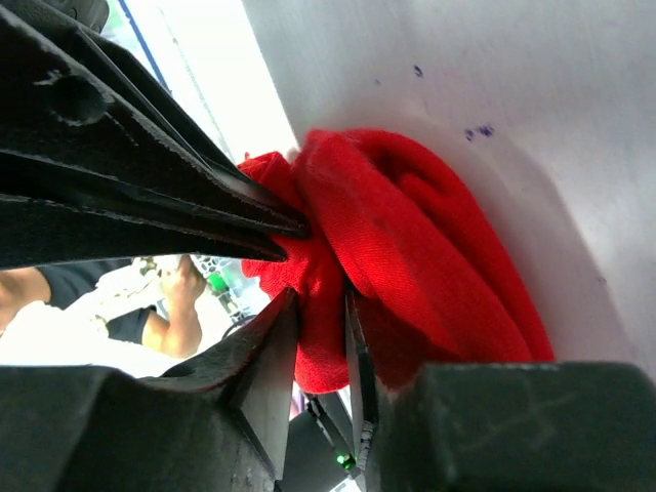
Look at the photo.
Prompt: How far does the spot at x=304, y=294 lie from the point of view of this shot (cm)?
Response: About 13.2 cm.

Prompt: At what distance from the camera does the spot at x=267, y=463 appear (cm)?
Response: About 9.8 cm.

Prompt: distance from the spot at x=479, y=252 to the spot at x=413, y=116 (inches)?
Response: About 1.2 in.

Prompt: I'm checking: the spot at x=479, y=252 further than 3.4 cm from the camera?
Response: Yes.

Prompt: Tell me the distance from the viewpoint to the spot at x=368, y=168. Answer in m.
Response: About 0.085 m.

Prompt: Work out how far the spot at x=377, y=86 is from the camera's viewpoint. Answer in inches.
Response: About 3.3 in.

